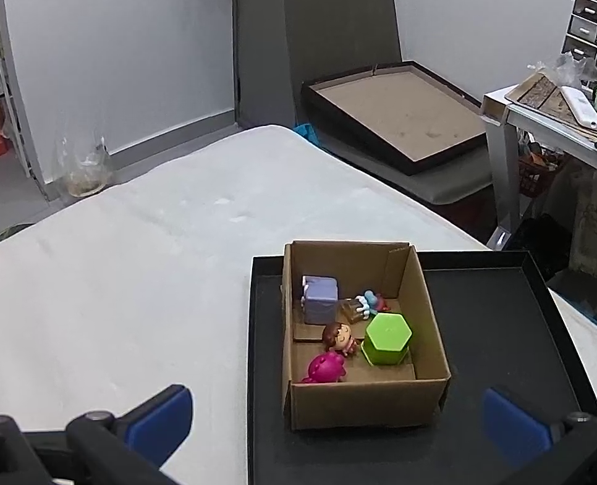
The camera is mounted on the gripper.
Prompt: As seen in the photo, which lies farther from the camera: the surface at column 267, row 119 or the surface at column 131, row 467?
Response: The surface at column 267, row 119.

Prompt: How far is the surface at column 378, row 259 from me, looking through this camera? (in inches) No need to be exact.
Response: 22 inches.

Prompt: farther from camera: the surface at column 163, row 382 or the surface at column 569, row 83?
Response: The surface at column 569, row 83.

